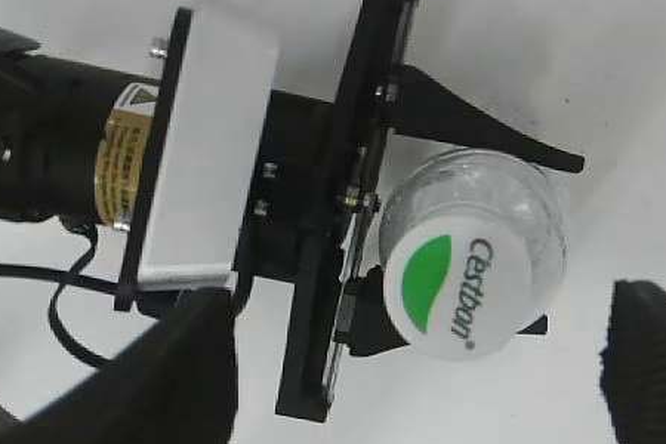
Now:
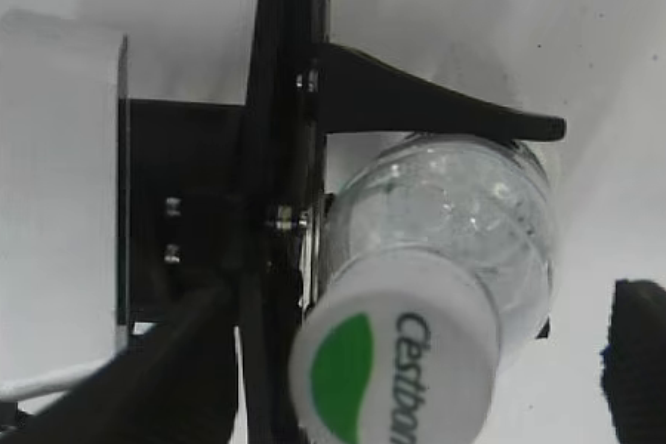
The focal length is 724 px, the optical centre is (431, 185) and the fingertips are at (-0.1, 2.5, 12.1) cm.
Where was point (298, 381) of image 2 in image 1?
[393, 277]
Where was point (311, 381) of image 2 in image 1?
[402, 278]
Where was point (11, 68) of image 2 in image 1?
[208, 32]
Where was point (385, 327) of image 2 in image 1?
[462, 247]
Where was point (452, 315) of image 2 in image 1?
[509, 245]
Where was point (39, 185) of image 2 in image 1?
[208, 122]
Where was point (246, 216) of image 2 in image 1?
[325, 188]
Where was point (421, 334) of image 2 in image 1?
[486, 255]
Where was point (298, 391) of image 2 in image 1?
[392, 285]
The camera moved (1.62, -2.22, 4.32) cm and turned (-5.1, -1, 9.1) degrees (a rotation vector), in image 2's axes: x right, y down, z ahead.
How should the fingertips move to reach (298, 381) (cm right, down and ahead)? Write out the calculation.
In image 1: (393, 277)
Lens distortion: small
Corrected for the turn = (393, 277) rotated by (5.1, 1, -9.1) degrees = (416, 216)
Disparity in y = 216 − 381 = -165 px
Pixels from centre = 216 − 185 = 31 px
Depth = (focal length × move down − pixels from centre × move ahead) / disparity = (724 × (-2.22) − 31 × 4.32) / (-165) = (-1607.28 − 133.92) / (-165) = -1741.2 / (-165) = 10.6 cm
Right of the camera = (x − centre x) × depth / focal length = (298 − 431) × 10.6 / 724 = -1.9 cm
Down from the camera = (y − centre y) × depth / focal length = (381 − 185) × 10.6 / 724 = 2.9 cm
Offset = (right, down, depth) − fingertips = (-1.9, 2.9, 10.6) − (-0.1, 2.5, 12.1) = (-1.8, 0.4, -1.5) cm
Between the fingers? yes
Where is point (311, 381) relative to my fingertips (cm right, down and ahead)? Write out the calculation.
In image 1: (402, 278)
Lens distortion: small
Corrected for the turn = (402, 278) rotated by (5.1, 1, -9.1) degrees = (425, 216)
Disparity in y = 216 − 381 = -165 px
Pixels from centre = 216 − 185 = 31 px
Depth = (focal length × move down − pixels from centre × move ahead) / disparity = (724 × (-2.22) − 31 × 4.32) / (-165) = (-1607.28 − 133.92) / (-165) = -1741.2 / (-165) = 10.6 cm
Right of the camera = (x − centre x) × depth / focal length = (311 − 431) × 10.6 / 724 = -1.8 cm
Down from the camera = (y − centre y) × depth / focal length = (381 − 185) × 10.6 / 724 = 2.9 cm
Offset = (right, down, depth) − fingertips = (-1.8, 2.9, 10.6) − (-0.1, 2.5, 12.1) = (-1.7, 0.4, -1.5) cm
Between the fingers? yes
